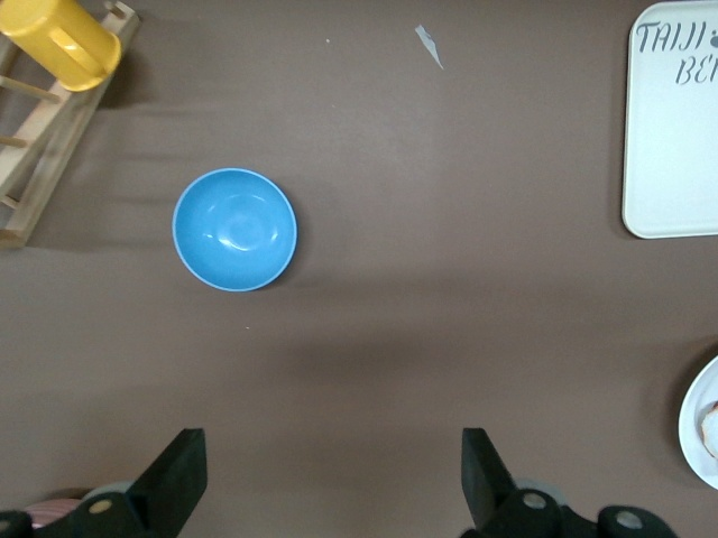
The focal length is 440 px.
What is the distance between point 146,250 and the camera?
521 mm

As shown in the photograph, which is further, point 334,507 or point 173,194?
point 334,507

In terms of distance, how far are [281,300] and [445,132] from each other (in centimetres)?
28.1

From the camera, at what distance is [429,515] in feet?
1.920

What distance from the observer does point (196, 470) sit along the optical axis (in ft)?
0.470

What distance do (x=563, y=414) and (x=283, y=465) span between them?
375mm

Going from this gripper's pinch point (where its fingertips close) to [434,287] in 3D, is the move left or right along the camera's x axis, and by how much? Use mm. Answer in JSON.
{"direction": "right", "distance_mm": 99}

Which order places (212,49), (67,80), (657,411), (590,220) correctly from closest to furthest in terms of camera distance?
(67,80) → (212,49) → (590,220) → (657,411)

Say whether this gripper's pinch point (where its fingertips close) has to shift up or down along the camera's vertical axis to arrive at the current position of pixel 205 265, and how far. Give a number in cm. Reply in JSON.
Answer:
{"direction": "up", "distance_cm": 7.2}

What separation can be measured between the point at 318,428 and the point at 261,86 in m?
0.424

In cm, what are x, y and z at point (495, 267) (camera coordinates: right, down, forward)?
(16.3, -0.8, 53.3)

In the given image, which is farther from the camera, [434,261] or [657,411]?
[657,411]

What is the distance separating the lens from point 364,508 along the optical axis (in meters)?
0.582

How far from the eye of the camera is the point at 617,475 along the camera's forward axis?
583 millimetres

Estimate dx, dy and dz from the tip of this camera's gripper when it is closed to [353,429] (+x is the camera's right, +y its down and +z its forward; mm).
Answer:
(-1, 140, 399)

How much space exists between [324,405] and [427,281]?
0.205 meters

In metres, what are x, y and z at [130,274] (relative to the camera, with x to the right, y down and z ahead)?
(-0.282, 0.000, 0.525)

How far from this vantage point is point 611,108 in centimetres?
50.7

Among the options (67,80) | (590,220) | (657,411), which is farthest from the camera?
(657,411)

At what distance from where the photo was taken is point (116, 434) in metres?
0.557

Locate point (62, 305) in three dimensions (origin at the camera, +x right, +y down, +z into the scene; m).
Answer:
(-0.369, 0.039, 0.529)

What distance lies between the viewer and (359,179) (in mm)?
513

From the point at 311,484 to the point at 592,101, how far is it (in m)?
0.594

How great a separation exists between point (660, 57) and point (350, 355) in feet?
1.664

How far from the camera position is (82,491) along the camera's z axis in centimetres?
56.8

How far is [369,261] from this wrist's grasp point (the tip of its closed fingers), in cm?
37.3
